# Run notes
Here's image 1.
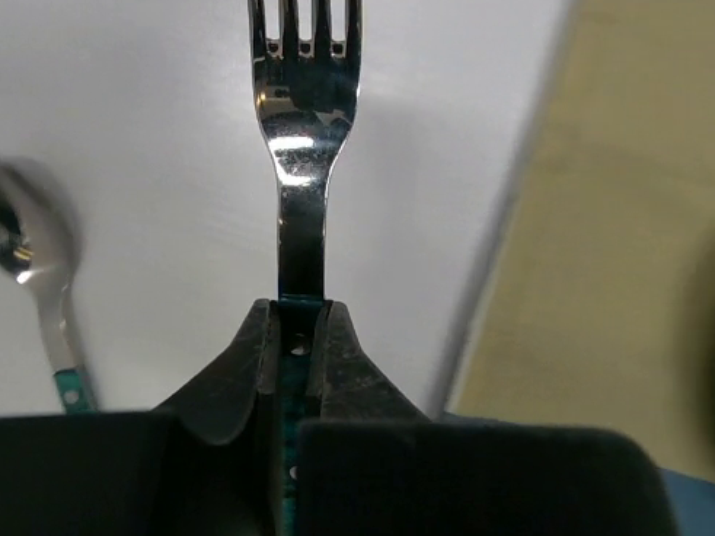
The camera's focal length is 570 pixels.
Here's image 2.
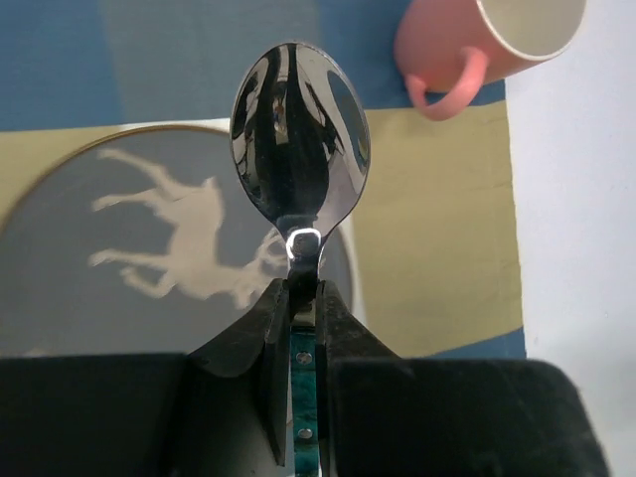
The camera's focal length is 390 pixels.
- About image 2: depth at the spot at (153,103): 24 cm
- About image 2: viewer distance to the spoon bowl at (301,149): 11 cm
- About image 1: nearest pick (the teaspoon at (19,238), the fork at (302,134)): the fork
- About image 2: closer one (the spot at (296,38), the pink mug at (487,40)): the pink mug at (487,40)
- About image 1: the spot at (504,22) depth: 22 cm
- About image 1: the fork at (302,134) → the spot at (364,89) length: 11 cm
